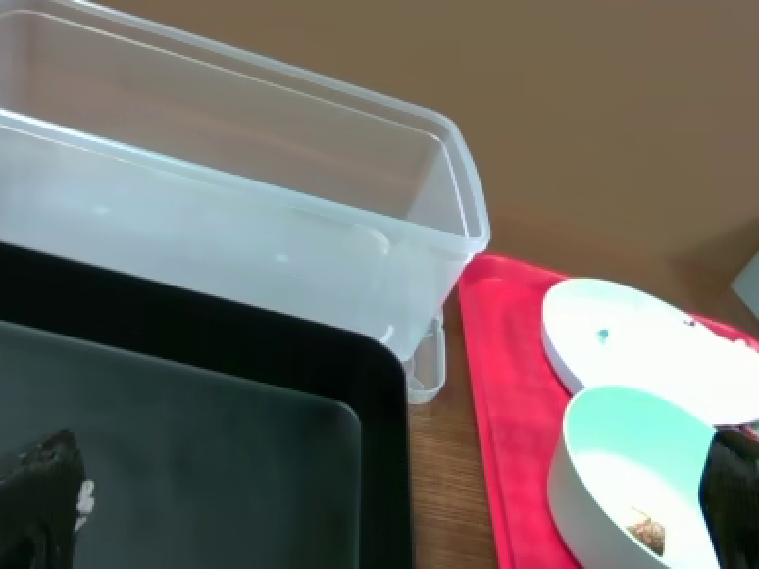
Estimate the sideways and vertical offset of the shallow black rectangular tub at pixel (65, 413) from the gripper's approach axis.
left 5.8 in, then down 4.8 in
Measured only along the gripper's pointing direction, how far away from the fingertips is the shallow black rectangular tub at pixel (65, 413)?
approximately 5.8 in
